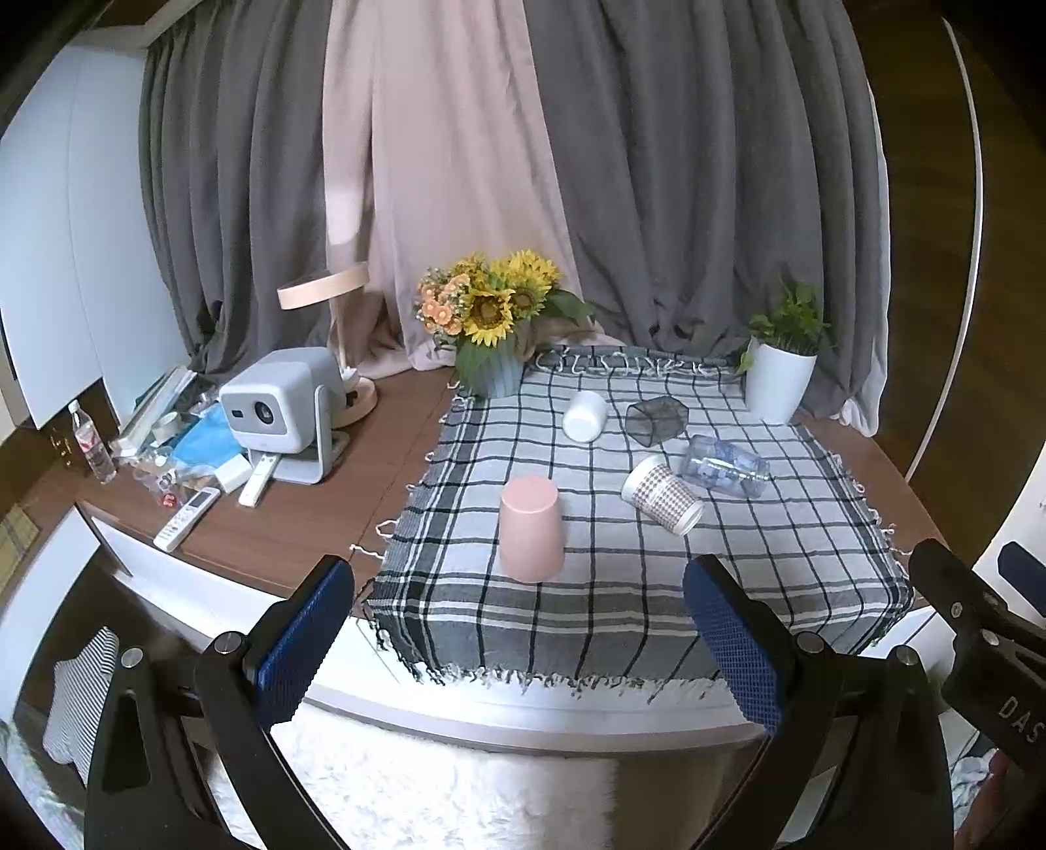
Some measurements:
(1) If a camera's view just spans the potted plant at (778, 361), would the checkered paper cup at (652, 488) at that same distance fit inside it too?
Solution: Yes
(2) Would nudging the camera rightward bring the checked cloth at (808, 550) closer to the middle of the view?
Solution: Yes
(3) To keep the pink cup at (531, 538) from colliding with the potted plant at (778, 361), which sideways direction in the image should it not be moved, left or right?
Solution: Right
